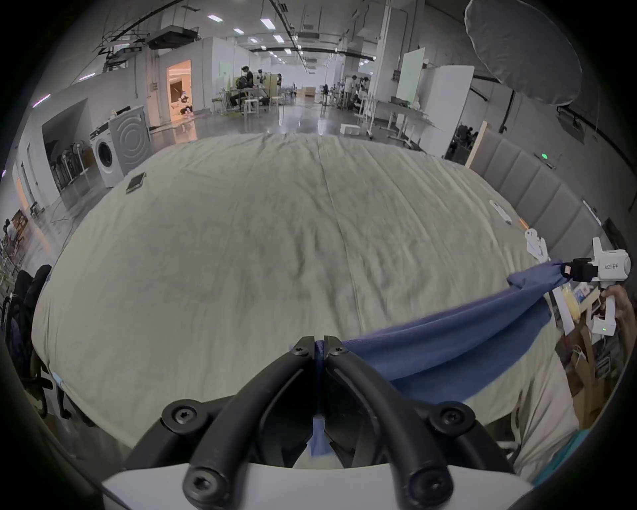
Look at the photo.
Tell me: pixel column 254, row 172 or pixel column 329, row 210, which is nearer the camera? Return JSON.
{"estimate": "pixel column 329, row 210"}
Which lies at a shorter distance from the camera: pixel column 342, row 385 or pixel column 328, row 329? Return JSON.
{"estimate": "pixel column 342, row 385"}
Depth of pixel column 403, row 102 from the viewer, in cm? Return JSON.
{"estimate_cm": 248.4}
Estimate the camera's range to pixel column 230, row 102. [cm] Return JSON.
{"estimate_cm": 402.9}
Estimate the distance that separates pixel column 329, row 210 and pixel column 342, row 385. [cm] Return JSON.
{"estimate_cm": 35.2}
